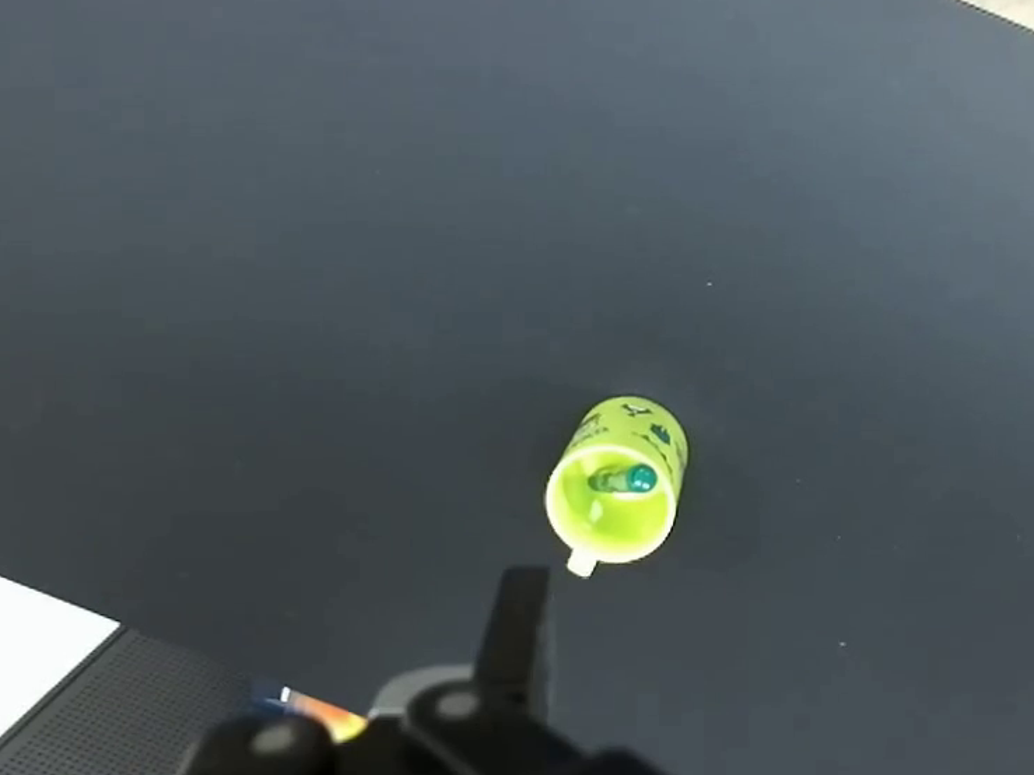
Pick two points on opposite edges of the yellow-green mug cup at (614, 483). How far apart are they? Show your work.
True span ~ 12.4 cm
Edge pixels: (597, 564), (634, 396)
Span in the image = sqrt((634 - 597)**2 + (564 - 396)**2) = 172 px
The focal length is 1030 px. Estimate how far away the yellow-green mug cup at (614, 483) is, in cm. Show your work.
Depth = focal length * true span / span in the image = 1030 * 12.4 / 172 = 74.3 cm
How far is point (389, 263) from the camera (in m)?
0.726
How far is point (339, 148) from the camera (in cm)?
69.6
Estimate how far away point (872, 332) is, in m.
0.702
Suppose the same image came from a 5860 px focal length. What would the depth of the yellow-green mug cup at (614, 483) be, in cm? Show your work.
Depth = focal length * true span / span in the image = 5860 * 12.4 / 172 = 422.5 cm
